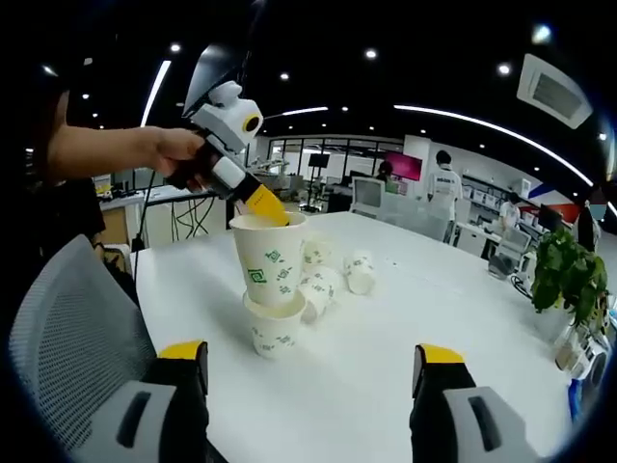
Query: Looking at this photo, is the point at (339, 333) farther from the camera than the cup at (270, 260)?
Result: Yes.
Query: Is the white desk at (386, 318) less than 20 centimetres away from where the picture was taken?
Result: No.
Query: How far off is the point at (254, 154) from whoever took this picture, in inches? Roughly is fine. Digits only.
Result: 198
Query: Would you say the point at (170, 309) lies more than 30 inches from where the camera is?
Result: No.
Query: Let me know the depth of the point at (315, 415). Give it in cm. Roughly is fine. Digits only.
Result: 16
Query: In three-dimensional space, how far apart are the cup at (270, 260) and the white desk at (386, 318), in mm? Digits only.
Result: 262
